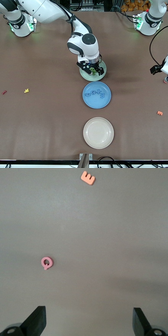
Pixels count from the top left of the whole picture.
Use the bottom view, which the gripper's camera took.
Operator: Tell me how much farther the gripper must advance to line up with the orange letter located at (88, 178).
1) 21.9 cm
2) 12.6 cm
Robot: 1) 21.9 cm
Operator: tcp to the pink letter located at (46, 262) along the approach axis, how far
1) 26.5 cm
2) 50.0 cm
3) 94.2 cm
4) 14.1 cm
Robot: 1) 26.5 cm
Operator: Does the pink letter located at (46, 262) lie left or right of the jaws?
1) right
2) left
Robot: 2) left
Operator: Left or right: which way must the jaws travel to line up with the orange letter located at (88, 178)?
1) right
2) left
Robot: 2) left
